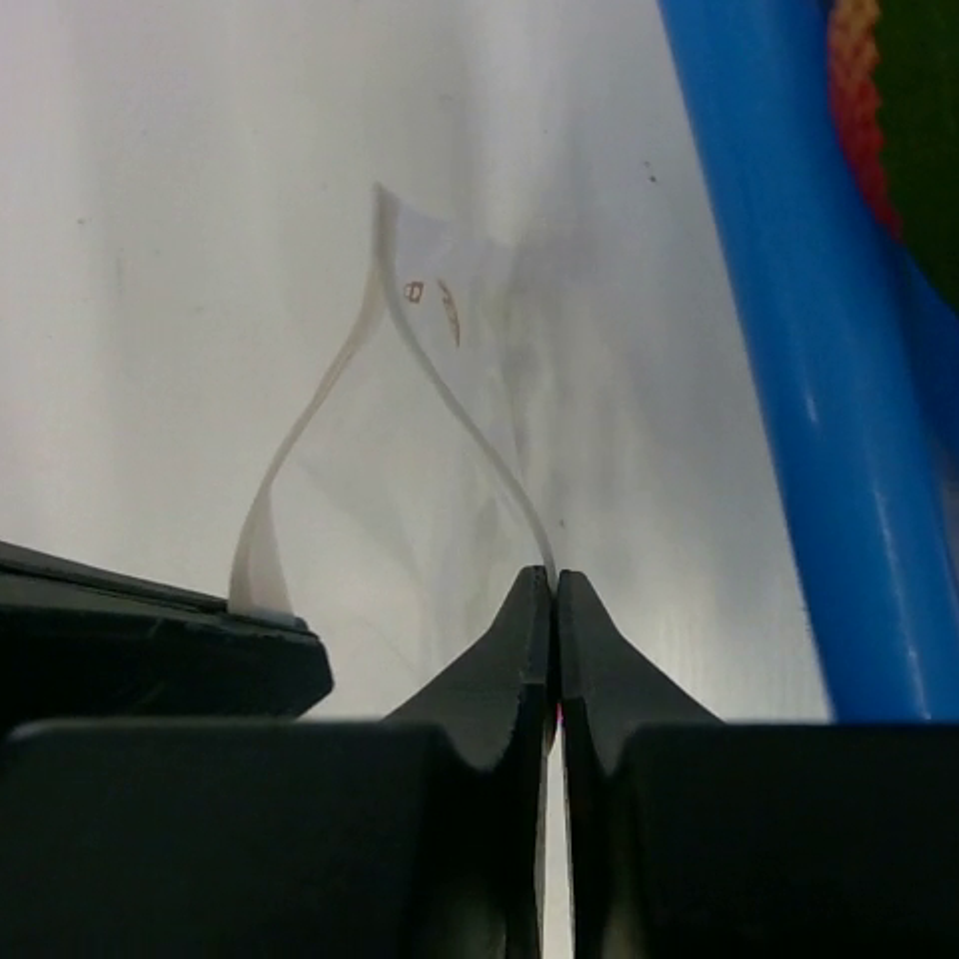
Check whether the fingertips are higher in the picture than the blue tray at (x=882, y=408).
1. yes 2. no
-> 2
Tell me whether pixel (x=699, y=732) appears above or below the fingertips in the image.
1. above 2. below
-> 2
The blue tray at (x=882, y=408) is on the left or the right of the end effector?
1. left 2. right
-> 2
